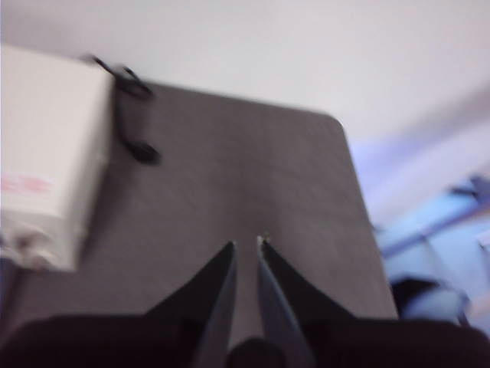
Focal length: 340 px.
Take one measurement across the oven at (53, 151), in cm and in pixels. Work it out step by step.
True size ≈ 24.4 cm
Edge pixels: (50, 268), (57, 58)
Size in pixels = sqrt((57 - 50)^2 + (268 - 58)^2) = 210 px
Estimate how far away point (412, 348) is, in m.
0.053
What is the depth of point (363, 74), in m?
0.745
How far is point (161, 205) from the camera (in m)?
0.575
